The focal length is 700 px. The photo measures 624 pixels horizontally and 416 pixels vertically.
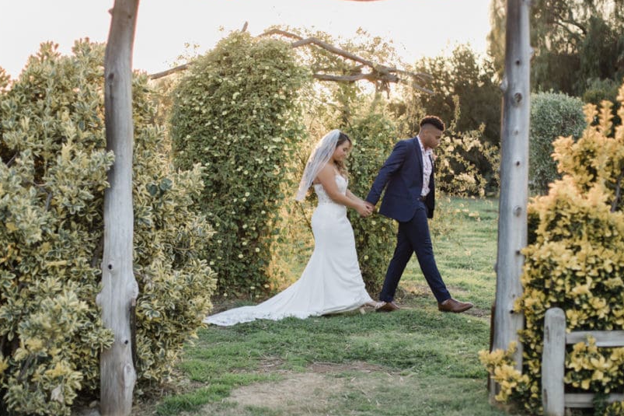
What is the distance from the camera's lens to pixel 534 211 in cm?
505

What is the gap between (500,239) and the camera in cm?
507

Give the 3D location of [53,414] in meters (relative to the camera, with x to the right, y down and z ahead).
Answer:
(-1.72, 1.38, 4.64)

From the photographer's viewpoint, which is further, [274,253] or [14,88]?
[274,253]

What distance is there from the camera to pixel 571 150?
5.19 metres

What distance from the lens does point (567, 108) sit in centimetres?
2084

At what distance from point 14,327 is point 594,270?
3871 millimetres

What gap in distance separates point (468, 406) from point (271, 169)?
4.45 metres

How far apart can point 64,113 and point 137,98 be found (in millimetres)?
653

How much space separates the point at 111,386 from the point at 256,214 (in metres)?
4.28

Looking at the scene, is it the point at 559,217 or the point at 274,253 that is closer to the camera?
the point at 559,217

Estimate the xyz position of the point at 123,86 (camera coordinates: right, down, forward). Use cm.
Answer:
(-129, -83, 481)

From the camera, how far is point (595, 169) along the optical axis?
5150 mm

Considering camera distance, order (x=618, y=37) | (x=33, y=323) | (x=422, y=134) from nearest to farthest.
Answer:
(x=33, y=323), (x=422, y=134), (x=618, y=37)

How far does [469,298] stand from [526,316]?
15.3 feet

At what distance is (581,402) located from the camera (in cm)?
475

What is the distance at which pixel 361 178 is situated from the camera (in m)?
9.39

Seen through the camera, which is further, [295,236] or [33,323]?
[295,236]

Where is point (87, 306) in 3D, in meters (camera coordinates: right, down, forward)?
(-1.52, 0.67, 4.74)

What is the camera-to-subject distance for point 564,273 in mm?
4731

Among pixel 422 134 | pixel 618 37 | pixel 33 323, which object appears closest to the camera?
pixel 33 323

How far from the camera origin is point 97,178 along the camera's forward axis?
4.75 meters

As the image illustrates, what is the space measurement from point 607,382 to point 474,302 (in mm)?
4569
